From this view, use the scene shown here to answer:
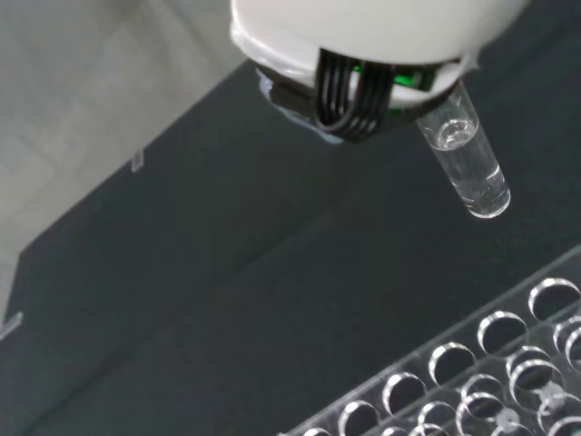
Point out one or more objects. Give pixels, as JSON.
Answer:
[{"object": "tube", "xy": [465, 161]}]

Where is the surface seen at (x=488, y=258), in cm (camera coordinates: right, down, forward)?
(11.6, 2.3, 33.0)

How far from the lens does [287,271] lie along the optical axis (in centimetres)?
42.9

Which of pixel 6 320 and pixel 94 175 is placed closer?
pixel 6 320

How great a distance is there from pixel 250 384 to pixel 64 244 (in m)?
0.419

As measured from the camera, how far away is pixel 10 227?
3.299ft

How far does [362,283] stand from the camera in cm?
37.6

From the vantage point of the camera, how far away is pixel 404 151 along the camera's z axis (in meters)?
0.427

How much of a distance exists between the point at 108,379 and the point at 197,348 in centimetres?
10.4

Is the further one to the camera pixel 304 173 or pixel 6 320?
pixel 6 320

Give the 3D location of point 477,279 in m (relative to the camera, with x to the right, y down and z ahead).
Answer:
(0.108, 0.036, 0.327)

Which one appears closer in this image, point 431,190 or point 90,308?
point 431,190

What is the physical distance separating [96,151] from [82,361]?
53.0 cm

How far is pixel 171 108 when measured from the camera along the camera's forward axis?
3.184 feet

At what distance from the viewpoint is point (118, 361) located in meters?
0.493

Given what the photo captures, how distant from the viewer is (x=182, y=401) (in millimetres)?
415

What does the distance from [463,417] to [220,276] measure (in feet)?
0.817

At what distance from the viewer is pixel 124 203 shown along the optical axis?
671 mm
